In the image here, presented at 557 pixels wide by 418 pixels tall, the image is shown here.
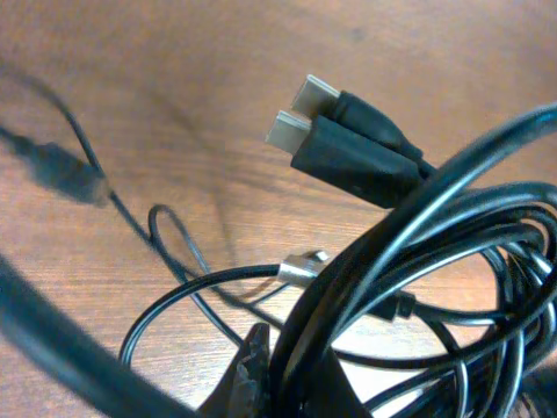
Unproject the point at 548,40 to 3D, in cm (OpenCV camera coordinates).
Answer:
(40.4, -25.3, 53.7)

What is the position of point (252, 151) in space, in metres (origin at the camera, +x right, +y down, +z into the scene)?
(-0.019, -0.042, 0.281)

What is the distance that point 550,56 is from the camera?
53.8cm

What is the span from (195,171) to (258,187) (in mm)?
48

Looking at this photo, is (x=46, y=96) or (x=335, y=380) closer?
(x=335, y=380)

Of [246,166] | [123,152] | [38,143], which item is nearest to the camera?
[38,143]

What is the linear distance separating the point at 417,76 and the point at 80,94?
30.9 cm

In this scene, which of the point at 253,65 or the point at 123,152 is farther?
the point at 253,65

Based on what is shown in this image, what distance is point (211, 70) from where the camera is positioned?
269 mm

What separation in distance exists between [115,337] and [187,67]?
17.9 cm

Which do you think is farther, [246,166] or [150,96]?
[246,166]

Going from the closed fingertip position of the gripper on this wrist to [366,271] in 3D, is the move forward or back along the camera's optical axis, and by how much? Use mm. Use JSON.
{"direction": "back", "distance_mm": 24}

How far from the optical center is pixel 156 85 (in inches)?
9.84

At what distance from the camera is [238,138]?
27.6 cm

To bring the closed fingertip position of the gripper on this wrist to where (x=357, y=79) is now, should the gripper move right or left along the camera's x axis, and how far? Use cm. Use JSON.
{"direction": "right", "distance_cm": 6.8}

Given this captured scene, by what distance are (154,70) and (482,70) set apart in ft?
1.273

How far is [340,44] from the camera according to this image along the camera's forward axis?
1.085 ft

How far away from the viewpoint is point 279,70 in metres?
0.298

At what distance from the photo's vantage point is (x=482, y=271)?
41.2cm

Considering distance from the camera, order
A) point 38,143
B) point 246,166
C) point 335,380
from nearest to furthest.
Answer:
point 335,380, point 38,143, point 246,166

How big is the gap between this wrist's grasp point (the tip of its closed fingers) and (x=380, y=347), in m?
0.265

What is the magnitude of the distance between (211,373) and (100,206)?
129mm

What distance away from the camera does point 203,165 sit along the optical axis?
0.261 meters

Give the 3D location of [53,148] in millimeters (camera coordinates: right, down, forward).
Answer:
(-127, -34, 220)

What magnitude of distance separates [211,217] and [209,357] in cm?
9.3

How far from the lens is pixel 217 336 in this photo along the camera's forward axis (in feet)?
0.846

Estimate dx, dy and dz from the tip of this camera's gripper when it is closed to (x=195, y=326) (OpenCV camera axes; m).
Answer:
(-0.059, 0.044, 0.156)
